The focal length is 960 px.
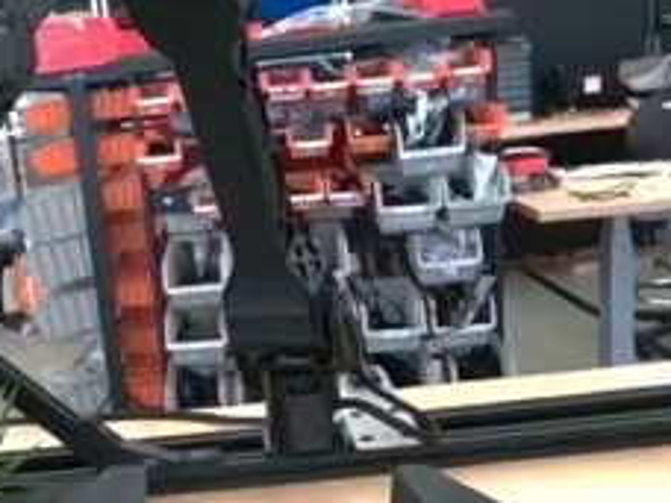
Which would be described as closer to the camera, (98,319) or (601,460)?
(601,460)

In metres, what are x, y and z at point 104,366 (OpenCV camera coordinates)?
(-0.637, 0.315, 2.552)

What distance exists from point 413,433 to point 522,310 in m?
3.019

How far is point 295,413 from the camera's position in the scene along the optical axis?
2.273ft

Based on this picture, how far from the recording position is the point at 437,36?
2.157 meters

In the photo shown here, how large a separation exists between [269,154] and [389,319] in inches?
67.26

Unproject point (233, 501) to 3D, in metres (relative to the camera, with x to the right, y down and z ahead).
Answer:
(-0.072, 0.176, 0.657)

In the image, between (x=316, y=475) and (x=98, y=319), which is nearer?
(x=316, y=475)

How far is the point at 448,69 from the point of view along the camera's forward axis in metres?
2.168

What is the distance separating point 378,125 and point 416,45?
0.606ft

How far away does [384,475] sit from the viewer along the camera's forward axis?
2.263 feet

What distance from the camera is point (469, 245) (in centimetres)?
224.9

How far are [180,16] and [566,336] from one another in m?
2.958

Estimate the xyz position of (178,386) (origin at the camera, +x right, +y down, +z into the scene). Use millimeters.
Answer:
(-385, 329, 2280)

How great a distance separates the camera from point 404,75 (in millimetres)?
2161

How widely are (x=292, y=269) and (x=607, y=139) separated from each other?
3.296 meters

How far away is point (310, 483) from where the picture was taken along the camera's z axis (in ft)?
2.227

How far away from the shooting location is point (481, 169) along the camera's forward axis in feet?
7.262

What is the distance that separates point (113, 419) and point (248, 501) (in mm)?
228

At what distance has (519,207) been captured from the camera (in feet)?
7.423
